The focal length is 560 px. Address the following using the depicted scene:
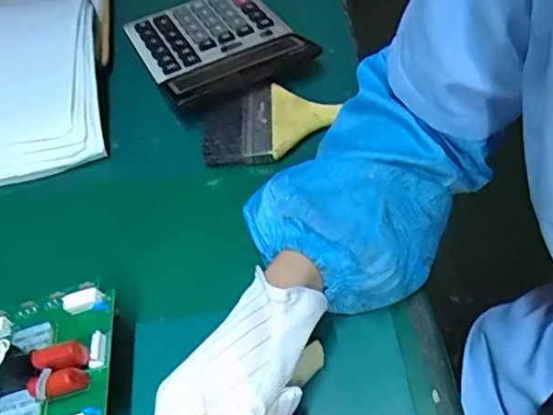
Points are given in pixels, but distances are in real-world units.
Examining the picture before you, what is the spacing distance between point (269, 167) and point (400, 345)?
0.20 m

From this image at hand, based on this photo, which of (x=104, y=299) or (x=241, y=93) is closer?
(x=104, y=299)

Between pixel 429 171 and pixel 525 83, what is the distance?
10.2 cm

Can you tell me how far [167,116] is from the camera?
1.593 ft

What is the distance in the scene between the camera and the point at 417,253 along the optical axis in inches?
14.77

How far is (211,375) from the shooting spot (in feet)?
0.97

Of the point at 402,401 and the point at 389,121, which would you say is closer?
the point at 402,401

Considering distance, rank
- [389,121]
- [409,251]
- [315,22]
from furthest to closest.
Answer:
1. [315,22]
2. [389,121]
3. [409,251]

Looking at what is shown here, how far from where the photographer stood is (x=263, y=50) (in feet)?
1.81

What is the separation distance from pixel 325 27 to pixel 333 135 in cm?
90.8

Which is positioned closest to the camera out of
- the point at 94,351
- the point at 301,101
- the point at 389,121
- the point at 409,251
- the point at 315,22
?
the point at 94,351

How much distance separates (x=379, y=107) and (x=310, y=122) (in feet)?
0.31

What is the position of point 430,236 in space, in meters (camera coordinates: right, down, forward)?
(0.107, 0.020, 0.388)

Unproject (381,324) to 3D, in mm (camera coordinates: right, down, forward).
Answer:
(70, 78, 373)

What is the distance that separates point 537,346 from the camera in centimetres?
42.9

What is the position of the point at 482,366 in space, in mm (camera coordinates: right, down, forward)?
(178, 138, 480)

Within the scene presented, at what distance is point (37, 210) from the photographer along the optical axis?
0.54 meters

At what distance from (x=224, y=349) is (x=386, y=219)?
0.433 feet

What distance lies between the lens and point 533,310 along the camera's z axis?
46.5cm

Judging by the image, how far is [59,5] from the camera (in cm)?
54.2

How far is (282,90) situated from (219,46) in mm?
94

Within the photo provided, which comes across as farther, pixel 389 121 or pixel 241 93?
pixel 241 93

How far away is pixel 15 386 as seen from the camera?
0.33 metres
